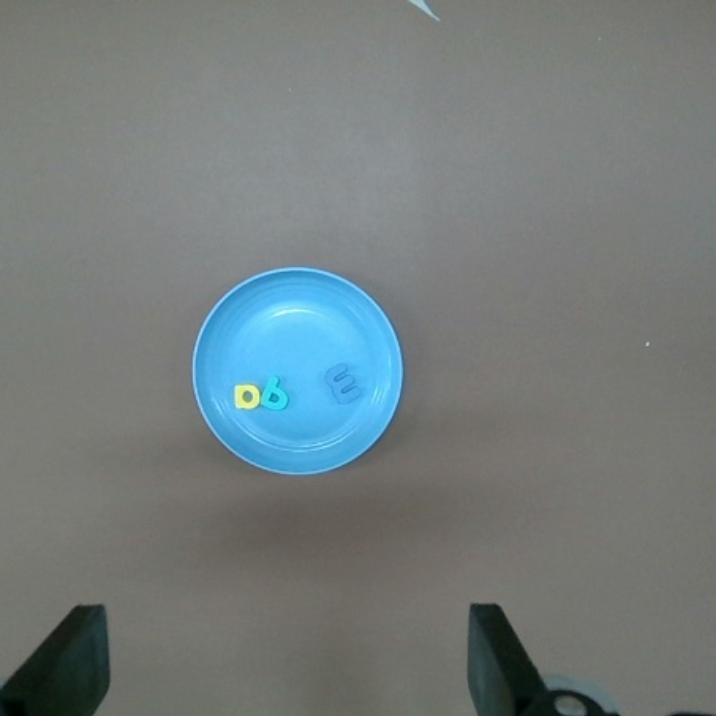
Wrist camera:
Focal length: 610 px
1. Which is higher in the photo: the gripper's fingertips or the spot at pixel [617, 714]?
The gripper's fingertips.
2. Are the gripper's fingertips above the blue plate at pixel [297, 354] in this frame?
Nope.
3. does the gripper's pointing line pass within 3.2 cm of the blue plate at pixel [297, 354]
Nope.
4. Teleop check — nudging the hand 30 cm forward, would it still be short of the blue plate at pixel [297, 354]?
Yep.
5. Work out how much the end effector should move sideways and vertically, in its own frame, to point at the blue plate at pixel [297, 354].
2.0 cm left; 5.5 cm up.
